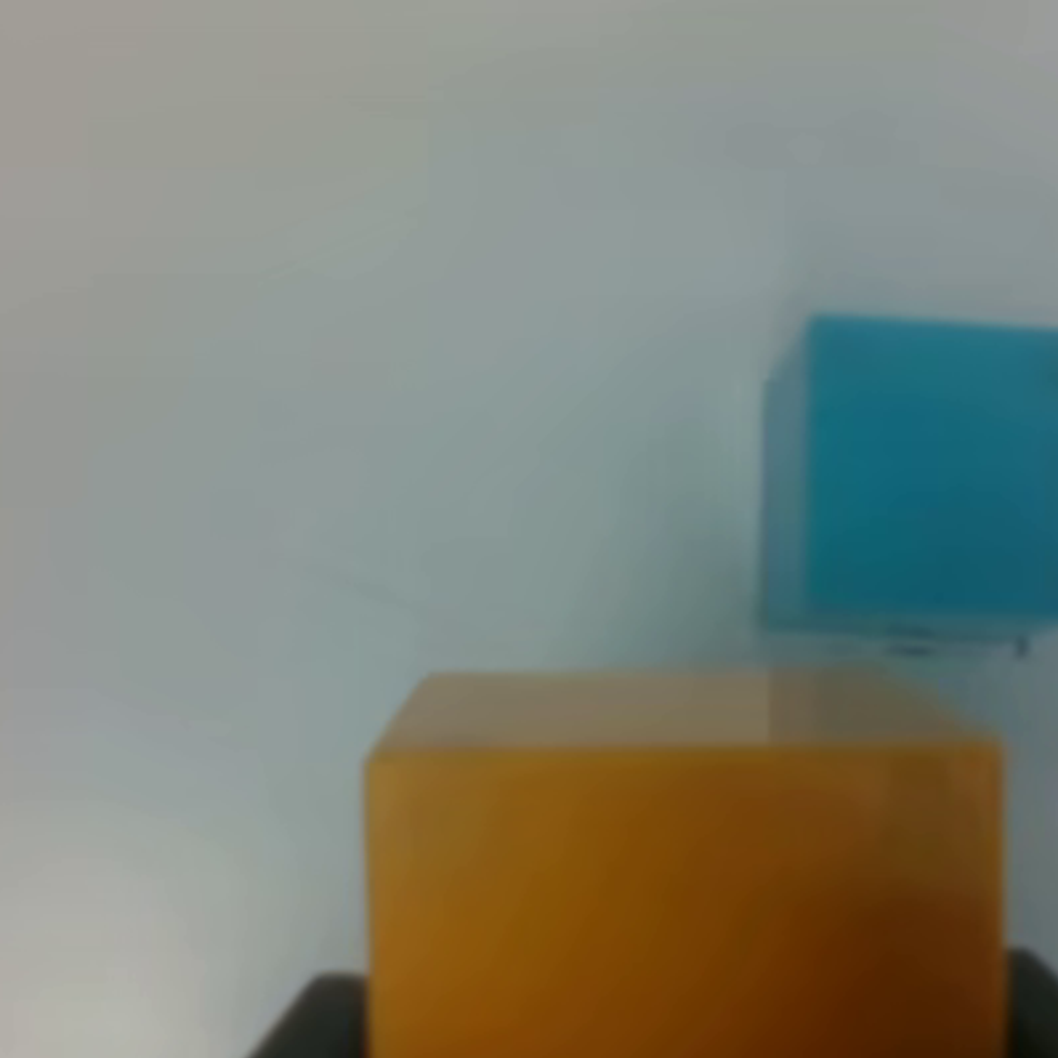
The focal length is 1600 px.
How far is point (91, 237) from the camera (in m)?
0.245
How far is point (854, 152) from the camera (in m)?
0.256
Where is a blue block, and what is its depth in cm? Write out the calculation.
Location: (926, 447)
Edges: (924, 628), (934, 325)
Size in the image = √((934 - 924)² + (628 - 325)²) = 303 px
True size ≈ 4.0 cm
Depth = focal length · true size / size in the image = 1600 · 4.0 / 303 = 21.1 cm
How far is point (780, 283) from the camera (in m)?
0.253
